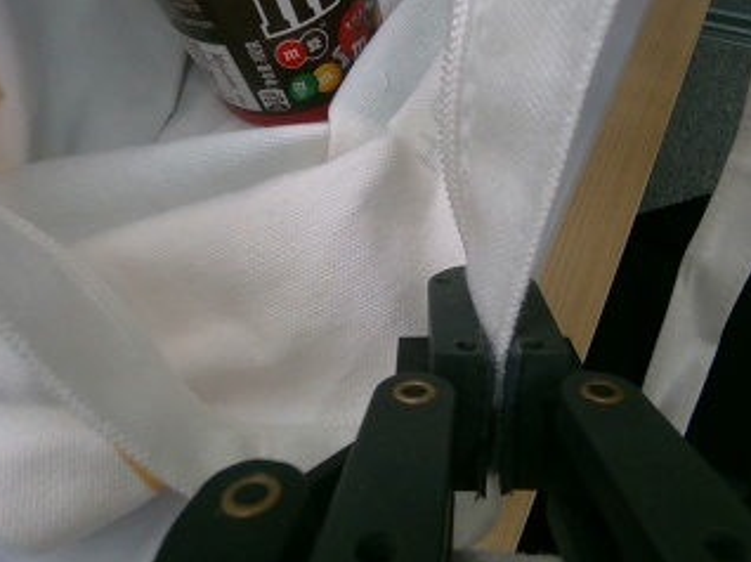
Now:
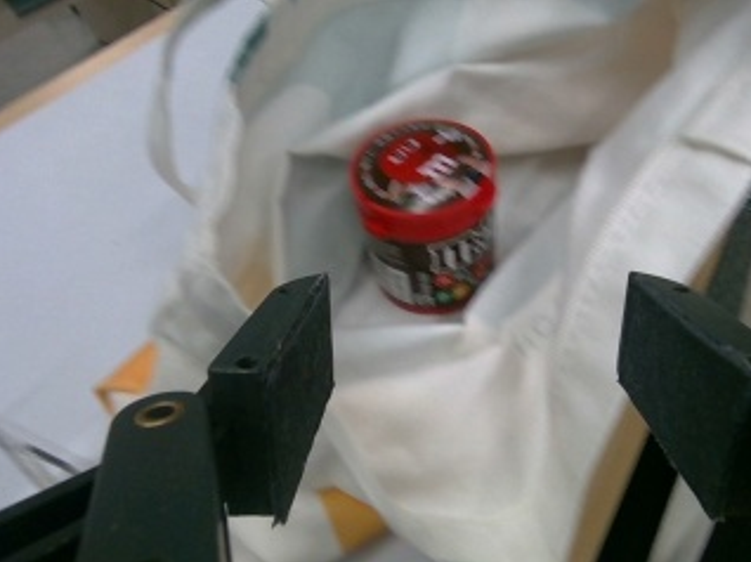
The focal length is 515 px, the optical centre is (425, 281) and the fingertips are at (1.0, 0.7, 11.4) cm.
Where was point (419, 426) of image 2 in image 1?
[256, 282]
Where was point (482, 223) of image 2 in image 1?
out of view
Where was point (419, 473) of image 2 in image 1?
[262, 360]
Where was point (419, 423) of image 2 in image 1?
[256, 279]
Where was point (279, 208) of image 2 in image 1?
out of view
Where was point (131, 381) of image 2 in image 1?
out of view
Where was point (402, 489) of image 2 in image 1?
[237, 389]
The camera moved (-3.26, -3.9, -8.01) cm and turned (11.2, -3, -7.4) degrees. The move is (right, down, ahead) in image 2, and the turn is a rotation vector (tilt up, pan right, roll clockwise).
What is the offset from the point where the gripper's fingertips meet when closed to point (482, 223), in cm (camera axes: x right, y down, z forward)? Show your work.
In image 1: out of view, so can't triangulate
Depth ≈ 22.3 cm
Right of the camera = (x − centre x) × depth / focal length = (482 − 425) × 22.3 / 515 = 2.5 cm
Down from the camera = (y − centre y) × depth / focal length = (223 − 281) × 22.3 / 515 = -2.5 cm
Offset = (right, down, depth) − fingertips = (2.5, -2.5, 22.3) − (1.0, 0.7, 11.4) = (1.5, -3.2, 10.9) cm
Between the fingers? no
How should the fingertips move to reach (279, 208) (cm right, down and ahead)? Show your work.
In image 1: out of view, so can't triangulate
Depth ≈ 23.4 cm
Right of the camera = (x − centre x) × depth / focal length = (279 − 425) × 23.4 / 515 = -6.6 cm
Down from the camera = (y − centre y) × depth / focal length = (208 − 281) × 23.4 / 515 = -3.3 cm
Offset = (right, down, depth) − fingertips = (-6.6, -3.3, 23.4) − (1.0, 0.7, 11.4) = (-7.6, -4.0, 12.0) cm
Between the fingers? no
